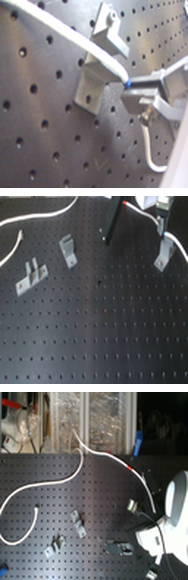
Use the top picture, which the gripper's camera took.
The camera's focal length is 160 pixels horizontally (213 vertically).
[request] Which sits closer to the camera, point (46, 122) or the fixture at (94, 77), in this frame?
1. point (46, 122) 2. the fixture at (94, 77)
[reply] 1
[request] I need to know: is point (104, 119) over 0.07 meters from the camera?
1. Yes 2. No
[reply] 1
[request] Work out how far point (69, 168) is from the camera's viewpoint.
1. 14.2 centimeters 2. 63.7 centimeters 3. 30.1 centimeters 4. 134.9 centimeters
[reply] 1
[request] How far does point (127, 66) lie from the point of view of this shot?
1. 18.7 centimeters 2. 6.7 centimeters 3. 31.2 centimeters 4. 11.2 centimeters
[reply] 1
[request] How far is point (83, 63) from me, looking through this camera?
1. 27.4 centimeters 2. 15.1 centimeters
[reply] 2
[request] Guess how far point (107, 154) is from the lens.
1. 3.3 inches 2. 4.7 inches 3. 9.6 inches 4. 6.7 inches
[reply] 4
